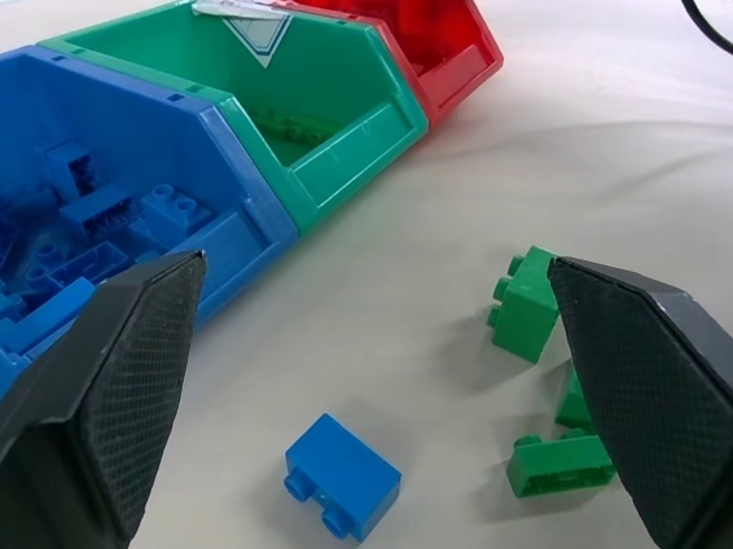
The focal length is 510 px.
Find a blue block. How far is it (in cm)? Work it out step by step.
Location: (343, 477)
Edge pixels: (294, 444), (382, 515)
Apparent size = √((382 - 294)² + (515 - 444)²) = 113 px
True size ≈ 3.3 cm
Distance from the camera = focal length × true size / apparent size = 510 × 3.3 / 113 = 14.9 cm
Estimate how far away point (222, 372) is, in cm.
19.3
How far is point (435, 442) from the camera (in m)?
0.170
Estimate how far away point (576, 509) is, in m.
0.150
